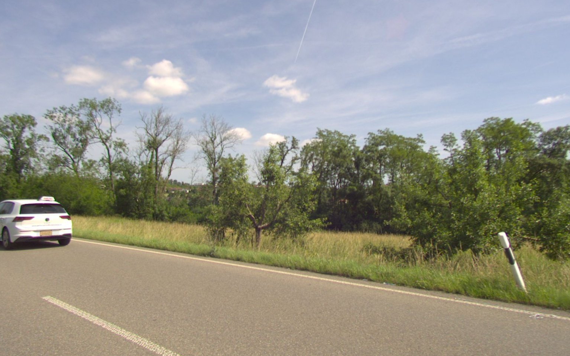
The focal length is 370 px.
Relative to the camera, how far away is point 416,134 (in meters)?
56.5

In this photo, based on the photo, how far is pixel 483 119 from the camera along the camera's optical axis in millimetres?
48773

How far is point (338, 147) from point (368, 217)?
12718 mm

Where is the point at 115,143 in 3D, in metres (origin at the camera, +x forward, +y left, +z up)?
(59.51, 27.65, 5.39)

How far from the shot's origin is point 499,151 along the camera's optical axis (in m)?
47.8

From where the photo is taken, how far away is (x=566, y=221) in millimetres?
11525

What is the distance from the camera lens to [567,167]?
44.4 meters

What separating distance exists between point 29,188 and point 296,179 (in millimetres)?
68335

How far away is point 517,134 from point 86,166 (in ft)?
224

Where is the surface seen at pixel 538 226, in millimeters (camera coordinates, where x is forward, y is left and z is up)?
(11745, -7771, -1457)

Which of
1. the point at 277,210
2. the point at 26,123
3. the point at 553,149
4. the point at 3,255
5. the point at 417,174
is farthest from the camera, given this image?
the point at 26,123

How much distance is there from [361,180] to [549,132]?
2368 cm

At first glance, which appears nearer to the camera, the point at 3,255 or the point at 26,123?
the point at 3,255

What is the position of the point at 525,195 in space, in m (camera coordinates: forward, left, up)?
(11.70, -7.34, -0.53)

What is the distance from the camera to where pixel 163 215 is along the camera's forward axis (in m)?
53.2

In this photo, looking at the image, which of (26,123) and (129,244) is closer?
(129,244)

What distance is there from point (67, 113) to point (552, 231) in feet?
238

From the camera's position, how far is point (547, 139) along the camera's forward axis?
4908 cm

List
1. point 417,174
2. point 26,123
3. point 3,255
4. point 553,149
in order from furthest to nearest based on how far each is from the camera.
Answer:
point 26,123
point 417,174
point 553,149
point 3,255

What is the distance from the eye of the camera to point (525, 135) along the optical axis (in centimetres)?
4954

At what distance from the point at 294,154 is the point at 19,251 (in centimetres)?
5697

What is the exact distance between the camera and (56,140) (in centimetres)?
6595
